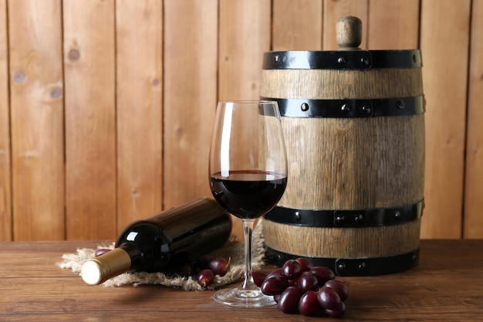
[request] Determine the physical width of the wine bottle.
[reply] 0.061m.
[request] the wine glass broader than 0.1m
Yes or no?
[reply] No.
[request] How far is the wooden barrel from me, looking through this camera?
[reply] 1.162m.
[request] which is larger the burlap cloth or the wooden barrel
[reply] The wooden barrel.
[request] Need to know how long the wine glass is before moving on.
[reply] 0.214m.
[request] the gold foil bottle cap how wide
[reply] 0.025m.
